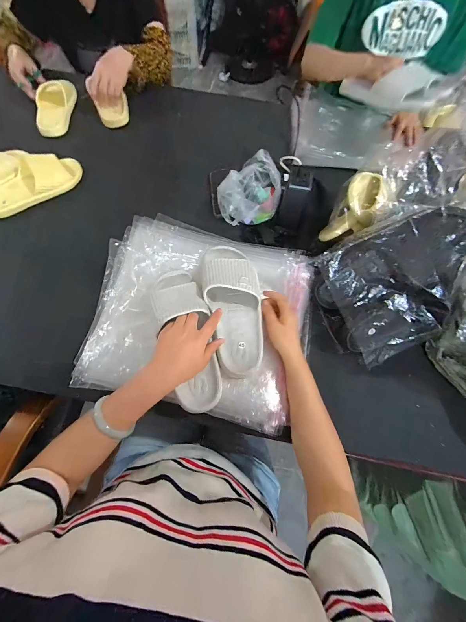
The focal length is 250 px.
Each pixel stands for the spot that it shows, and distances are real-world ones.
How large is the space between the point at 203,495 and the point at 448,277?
0.496 metres

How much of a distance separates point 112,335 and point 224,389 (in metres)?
0.236

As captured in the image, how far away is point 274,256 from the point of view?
0.540m

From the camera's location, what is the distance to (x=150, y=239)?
0.527 metres

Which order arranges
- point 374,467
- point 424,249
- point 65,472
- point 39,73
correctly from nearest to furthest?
point 65,472 < point 424,249 < point 39,73 < point 374,467

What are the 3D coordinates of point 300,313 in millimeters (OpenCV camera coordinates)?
(143, 5, 525)

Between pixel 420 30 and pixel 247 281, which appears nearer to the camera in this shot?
pixel 247 281

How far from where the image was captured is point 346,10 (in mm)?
772

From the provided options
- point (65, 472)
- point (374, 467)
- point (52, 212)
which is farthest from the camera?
point (374, 467)

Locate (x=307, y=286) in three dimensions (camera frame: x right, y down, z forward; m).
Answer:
(0.160, -0.053, 0.531)

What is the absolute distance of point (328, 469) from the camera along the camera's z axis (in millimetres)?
382

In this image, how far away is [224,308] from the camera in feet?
1.587

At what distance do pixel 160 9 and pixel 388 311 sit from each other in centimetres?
159.9

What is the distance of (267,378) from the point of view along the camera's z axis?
18.19 inches

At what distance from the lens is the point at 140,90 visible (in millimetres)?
795

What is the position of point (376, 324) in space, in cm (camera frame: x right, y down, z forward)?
(26.0, 2.5, 44.9)

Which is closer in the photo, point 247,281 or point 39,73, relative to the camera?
point 247,281

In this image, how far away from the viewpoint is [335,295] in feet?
1.596

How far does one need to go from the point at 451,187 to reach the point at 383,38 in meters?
0.668

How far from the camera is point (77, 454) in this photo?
13.76 inches

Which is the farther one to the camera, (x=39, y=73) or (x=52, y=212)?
(x=39, y=73)

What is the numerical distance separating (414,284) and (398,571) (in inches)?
53.43

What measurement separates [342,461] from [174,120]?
1.056 metres
